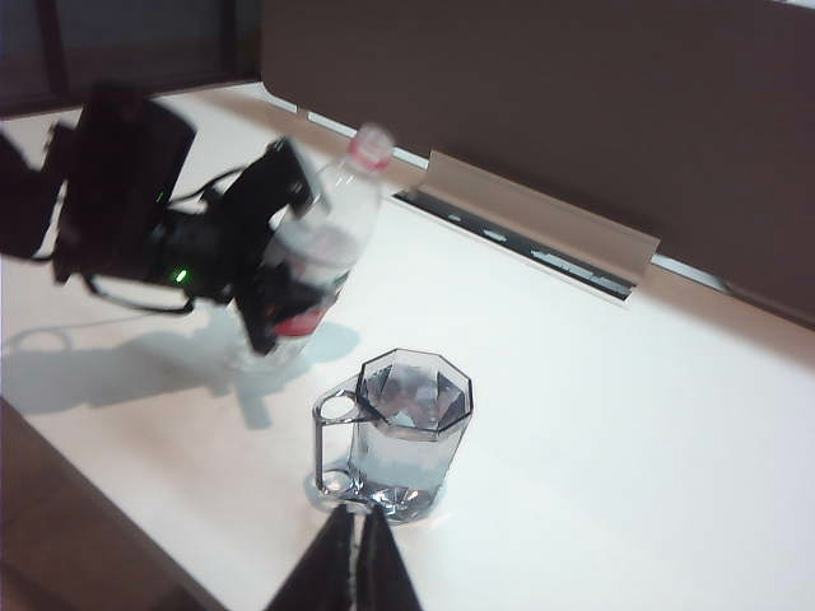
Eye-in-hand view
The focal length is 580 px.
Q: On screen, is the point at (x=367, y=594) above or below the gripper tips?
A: Below
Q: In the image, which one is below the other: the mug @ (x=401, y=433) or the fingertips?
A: The fingertips
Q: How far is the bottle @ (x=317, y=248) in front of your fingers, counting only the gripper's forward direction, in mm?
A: 313
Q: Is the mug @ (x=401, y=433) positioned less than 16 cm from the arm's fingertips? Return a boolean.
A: False
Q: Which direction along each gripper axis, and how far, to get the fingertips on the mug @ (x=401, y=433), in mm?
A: left by 4 / down by 178 / forward by 205
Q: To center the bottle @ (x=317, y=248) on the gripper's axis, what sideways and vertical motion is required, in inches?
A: left by 2.7 / down by 4.0
